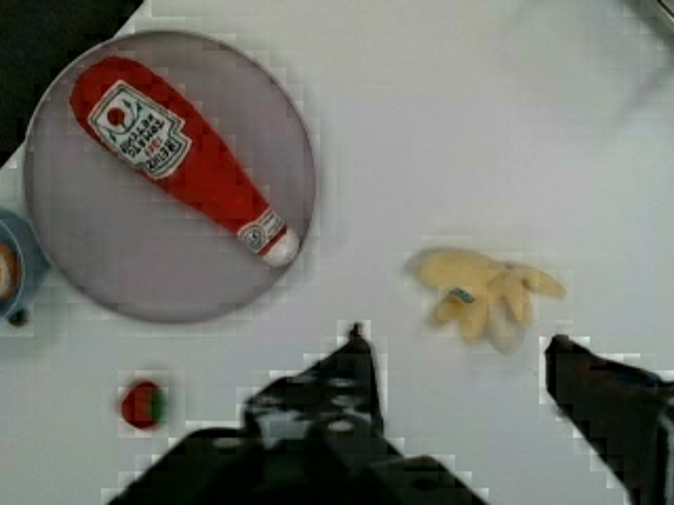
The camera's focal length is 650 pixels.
| depth reading for the banana at (485,295) (centimetres) | 56.9 |
| straight-line distance point (62,451) to the banana at (485,295) (centimetres) | 38.9 |
| dist point (291,430) to point (578,32) (centimetres) | 56.3 |
| closer: point (578,32) or point (291,430) | point (291,430) |
| estimated depth of point (78,97) (centimetres) | 52.6 |
| depth to point (161,407) (centimetres) | 56.4 |
